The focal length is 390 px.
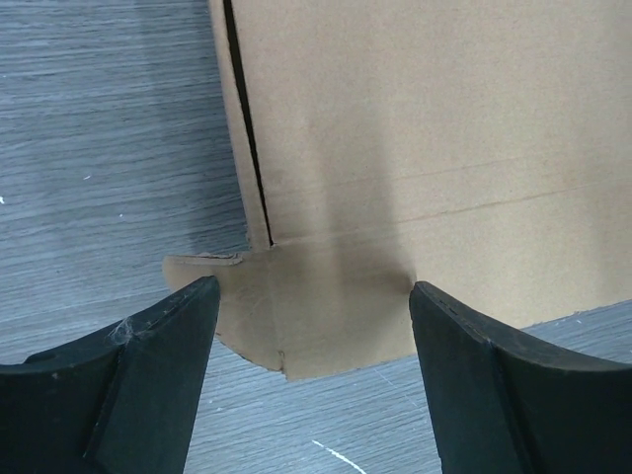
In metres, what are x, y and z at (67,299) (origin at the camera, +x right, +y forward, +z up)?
(-0.118, 0.181, -0.029)

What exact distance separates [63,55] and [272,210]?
0.393 feet

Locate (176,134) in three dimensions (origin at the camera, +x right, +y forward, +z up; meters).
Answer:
(-0.066, 0.181, 0.049)

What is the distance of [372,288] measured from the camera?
15.0 cm

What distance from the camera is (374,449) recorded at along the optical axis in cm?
23.5

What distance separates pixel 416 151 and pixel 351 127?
0.027 metres

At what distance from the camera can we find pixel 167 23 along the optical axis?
17.3 cm

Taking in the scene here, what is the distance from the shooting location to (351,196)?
0.142m

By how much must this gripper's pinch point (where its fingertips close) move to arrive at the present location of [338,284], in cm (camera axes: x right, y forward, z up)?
(1.0, -0.2, 0.0)

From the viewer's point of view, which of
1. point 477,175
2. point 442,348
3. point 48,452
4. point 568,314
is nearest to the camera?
point 48,452

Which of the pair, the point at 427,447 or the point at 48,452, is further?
the point at 427,447

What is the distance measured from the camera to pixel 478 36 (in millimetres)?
143

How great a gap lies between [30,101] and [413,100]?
0.529ft

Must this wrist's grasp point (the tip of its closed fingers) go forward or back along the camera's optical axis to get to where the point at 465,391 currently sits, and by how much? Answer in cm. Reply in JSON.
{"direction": "back", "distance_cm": 5.6}

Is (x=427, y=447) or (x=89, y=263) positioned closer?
(x=89, y=263)

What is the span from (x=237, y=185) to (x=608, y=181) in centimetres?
16.7

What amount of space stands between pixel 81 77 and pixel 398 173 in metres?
0.144

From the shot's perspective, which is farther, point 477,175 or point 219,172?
point 219,172

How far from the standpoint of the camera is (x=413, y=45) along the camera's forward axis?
0.138 m

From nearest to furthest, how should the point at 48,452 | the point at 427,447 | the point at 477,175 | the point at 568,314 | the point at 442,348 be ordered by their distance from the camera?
the point at 48,452, the point at 442,348, the point at 477,175, the point at 568,314, the point at 427,447

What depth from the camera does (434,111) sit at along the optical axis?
0.143 metres

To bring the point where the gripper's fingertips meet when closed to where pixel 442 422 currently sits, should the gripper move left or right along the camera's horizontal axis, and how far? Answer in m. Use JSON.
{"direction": "right", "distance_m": 0.039}

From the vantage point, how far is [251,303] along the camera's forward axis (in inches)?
5.80

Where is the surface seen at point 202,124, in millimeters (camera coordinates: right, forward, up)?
(-54, 183, 54)

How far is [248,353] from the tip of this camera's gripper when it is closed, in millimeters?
38

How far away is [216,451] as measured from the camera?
0.211m

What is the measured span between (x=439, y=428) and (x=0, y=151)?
0.669 feet
